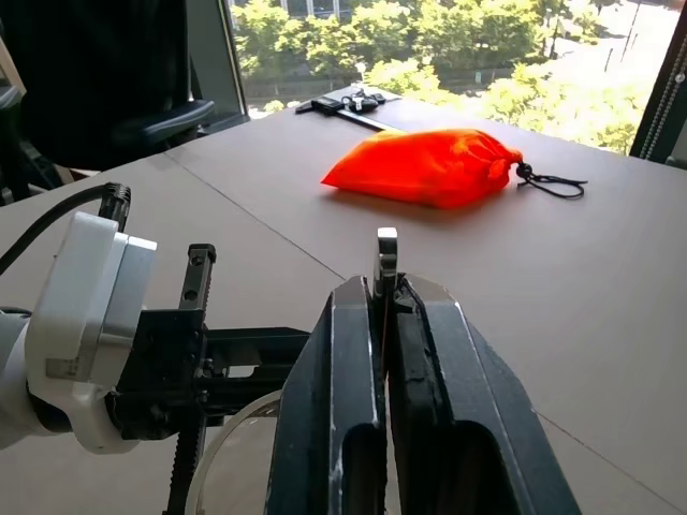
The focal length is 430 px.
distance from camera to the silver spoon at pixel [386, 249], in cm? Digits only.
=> 8.3
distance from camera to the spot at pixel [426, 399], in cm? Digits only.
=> 6.2
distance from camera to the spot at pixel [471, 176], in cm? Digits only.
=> 44.3
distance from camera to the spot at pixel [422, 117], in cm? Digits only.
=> 67.7
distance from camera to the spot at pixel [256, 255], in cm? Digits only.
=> 40.6
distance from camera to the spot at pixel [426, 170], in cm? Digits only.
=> 45.4
